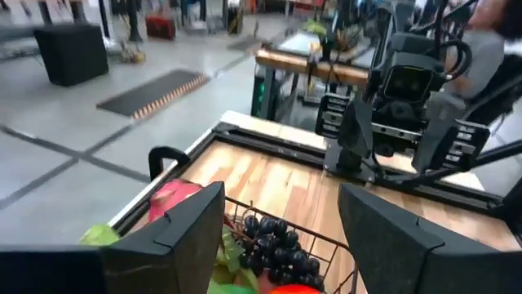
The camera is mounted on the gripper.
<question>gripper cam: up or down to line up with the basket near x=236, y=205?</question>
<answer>down</answer>
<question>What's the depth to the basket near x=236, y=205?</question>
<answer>51.6 centimeters</answer>
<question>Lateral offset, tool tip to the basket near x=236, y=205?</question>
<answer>left 6.2 centimeters</answer>
